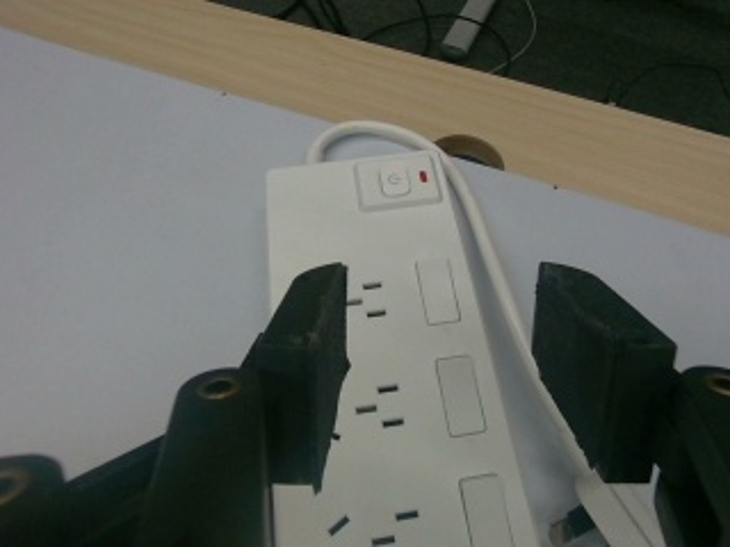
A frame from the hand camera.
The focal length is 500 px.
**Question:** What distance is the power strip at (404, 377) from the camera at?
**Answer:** Around 18.9 cm.

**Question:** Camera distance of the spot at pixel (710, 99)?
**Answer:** Around 114.7 cm.

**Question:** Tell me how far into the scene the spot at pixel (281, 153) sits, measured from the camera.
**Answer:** Around 27.8 cm.

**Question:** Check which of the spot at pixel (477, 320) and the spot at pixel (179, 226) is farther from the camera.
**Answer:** The spot at pixel (179, 226).

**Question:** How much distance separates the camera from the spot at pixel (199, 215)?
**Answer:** Around 26.2 cm.

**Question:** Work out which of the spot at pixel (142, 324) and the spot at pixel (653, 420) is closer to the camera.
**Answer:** The spot at pixel (653, 420).

